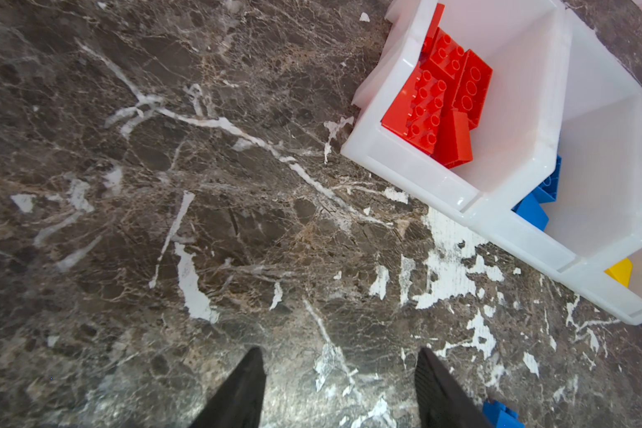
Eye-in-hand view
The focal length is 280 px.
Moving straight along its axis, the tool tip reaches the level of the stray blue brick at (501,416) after 68 millimetres.
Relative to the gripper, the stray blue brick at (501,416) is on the right.
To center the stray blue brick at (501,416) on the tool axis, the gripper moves 135 millimetres right and 159 millimetres down.
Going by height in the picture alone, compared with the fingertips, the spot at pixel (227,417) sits lower.
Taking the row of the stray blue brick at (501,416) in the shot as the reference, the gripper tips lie above it.
